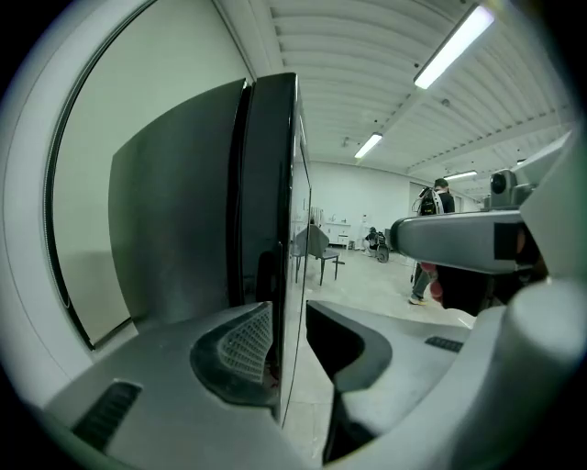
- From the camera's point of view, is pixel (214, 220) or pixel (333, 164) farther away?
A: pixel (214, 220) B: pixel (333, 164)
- B
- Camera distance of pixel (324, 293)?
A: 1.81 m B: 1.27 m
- A
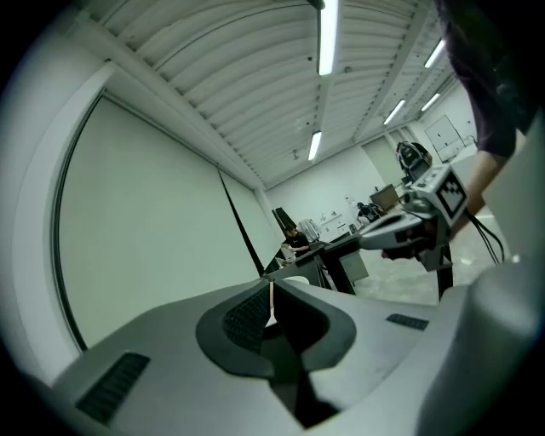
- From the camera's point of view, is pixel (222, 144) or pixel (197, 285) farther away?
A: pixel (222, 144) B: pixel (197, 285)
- A
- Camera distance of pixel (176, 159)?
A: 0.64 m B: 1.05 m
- B
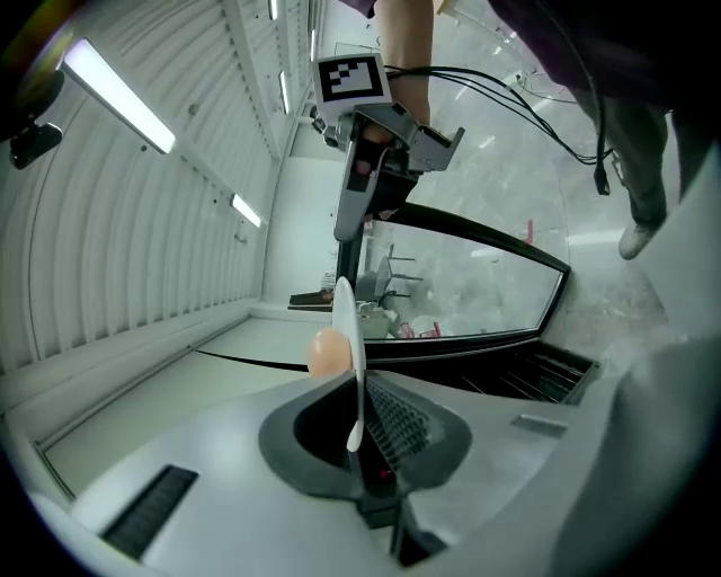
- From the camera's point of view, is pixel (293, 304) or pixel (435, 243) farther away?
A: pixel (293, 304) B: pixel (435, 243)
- A
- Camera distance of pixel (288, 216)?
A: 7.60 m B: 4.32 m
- B
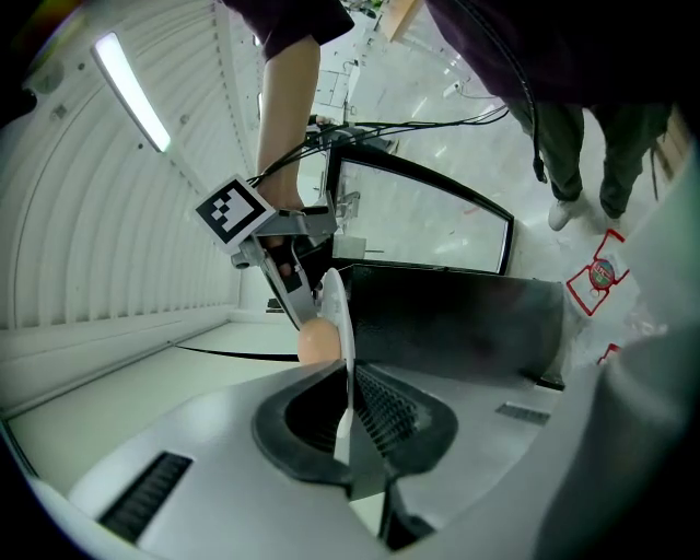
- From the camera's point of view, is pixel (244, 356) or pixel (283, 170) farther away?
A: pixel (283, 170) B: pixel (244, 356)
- B
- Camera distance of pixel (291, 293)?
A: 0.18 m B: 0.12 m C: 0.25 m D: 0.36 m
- A
